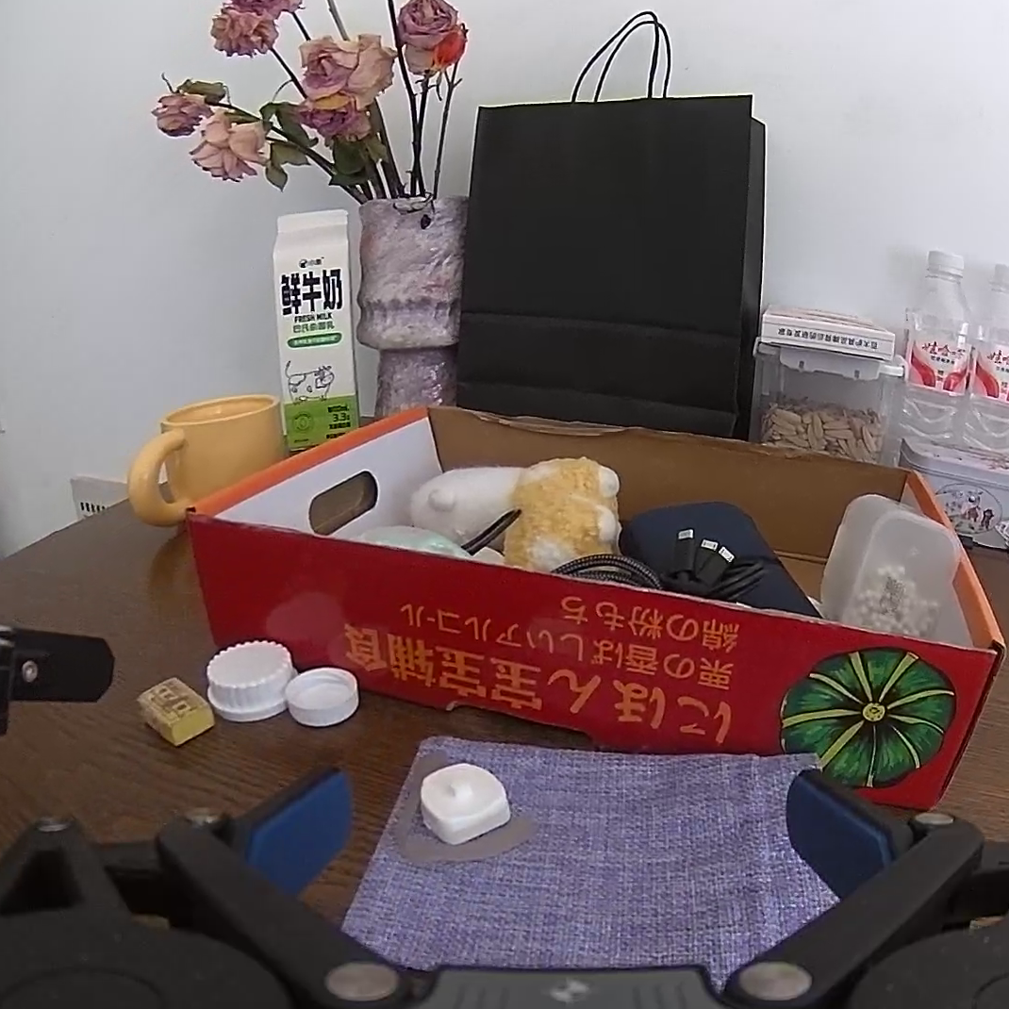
**Question:** how wide would u say the white lid at column 463, row 800 is
I need it in millimetres. A rough figure will do. Digits only.
**Answer:** 28

**Question:** What's the z-distance of the white cap at column 248, row 676 from the camera, in millimetres? A rough figure will do. Digits only.
**Answer:** 266

**Question:** Who's farther from the camera here, the white container at column 982, row 488 or the red cardboard box?
**Answer:** white container

**Question:** What's the depth of the purple woven cloth in this frame, in millimetres? A rough figure will do. Digits only.
**Answer:** 206

